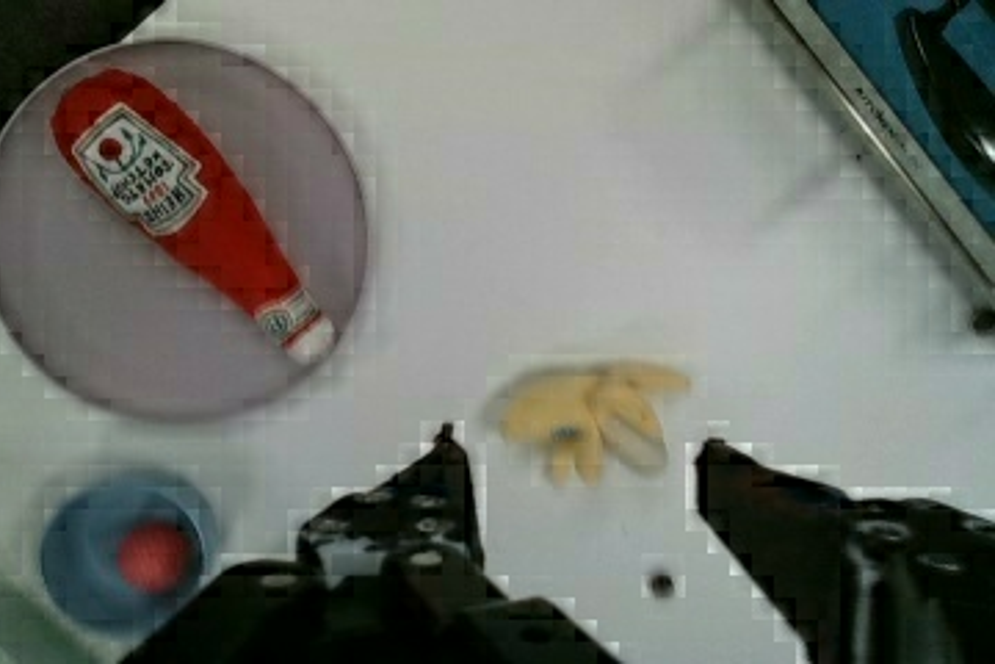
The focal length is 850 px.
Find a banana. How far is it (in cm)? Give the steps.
Position in the image: (590, 413)
Edge pixels: (584, 366), (596, 482)
Span in pixels = √((596 − 584)² + (482 − 366)²) = 117 px
Physical span ≈ 7.9 cm
Distance = focal length × physical span ÷ span in pixels = 850 × 7.9 ÷ 117 = 57.4 cm
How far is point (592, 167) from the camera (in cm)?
58.2
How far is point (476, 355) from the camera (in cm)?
58.1
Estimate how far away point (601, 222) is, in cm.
58.2
